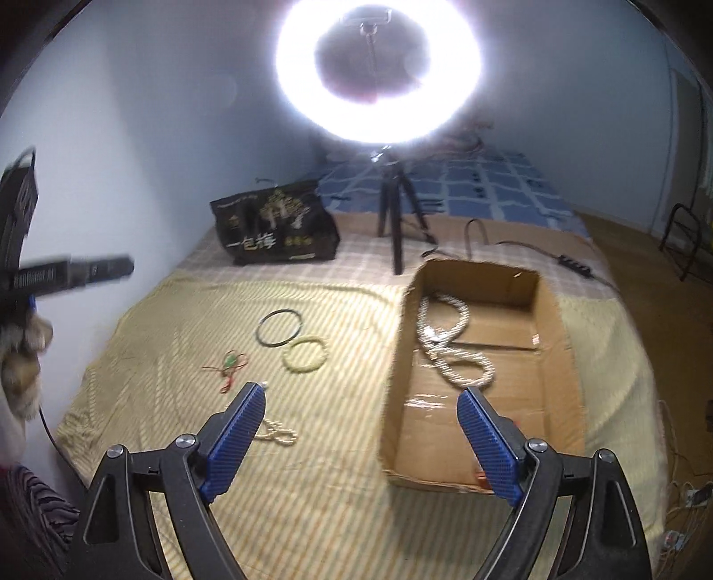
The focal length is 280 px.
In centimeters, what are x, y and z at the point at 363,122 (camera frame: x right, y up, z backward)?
(0.7, 27.2, -33.2)

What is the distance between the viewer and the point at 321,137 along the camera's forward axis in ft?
3.415

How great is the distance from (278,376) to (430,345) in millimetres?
185

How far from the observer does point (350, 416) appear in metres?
0.272

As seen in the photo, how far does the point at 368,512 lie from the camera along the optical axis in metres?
0.196

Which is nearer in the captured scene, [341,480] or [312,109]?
[341,480]

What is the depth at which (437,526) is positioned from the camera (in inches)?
6.91

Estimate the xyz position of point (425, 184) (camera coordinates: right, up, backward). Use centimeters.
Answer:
(21.2, 39.6, -78.6)

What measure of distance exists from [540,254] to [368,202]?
452mm

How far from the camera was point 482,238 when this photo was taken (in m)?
0.484

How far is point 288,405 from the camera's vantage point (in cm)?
28.9

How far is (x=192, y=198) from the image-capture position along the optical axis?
59.9 centimetres

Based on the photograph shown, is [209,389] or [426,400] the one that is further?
[209,389]

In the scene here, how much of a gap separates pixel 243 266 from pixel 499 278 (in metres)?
0.472

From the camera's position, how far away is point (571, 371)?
20.0cm

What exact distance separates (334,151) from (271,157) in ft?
1.096

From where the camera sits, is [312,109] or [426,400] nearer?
[426,400]

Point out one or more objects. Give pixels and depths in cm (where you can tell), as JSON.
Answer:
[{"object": "thick white twisted rope necklace", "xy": [450, 352]}, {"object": "dark thin metal bangle", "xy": [279, 328]}, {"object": "green bead", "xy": [229, 364], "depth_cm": 34.4}, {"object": "pale green beaded bracelet", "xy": [305, 353]}, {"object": "black tripod", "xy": [395, 214], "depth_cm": 41.6}, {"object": "open brown cardboard box", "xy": [556, 401], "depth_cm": 21.3}]
